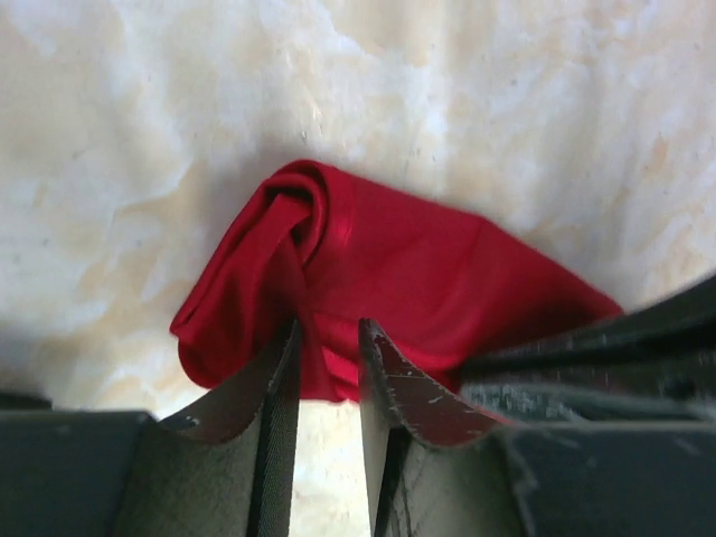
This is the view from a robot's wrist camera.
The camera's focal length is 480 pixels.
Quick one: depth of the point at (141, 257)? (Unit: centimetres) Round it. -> 14 centimetres.
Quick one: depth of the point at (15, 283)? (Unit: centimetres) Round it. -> 12 centimetres.
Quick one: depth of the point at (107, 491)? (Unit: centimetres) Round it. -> 3 centimetres.
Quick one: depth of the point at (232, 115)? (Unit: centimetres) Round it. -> 13 centimetres.
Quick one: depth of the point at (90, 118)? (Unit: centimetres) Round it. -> 12 centimetres.
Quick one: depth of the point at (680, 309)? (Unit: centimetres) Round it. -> 17 centimetres.
